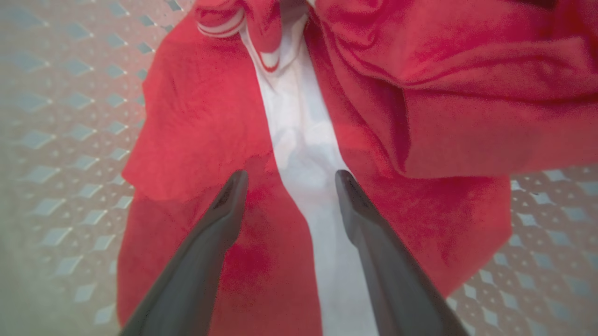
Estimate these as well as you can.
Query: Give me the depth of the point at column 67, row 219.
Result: 9.4 cm.
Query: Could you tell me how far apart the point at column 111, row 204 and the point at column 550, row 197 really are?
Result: 19.9 cm.
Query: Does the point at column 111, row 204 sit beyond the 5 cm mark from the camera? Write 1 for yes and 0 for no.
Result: 1
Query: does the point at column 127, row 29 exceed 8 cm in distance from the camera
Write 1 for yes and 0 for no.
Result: 1
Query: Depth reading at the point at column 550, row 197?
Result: 8.8 cm.
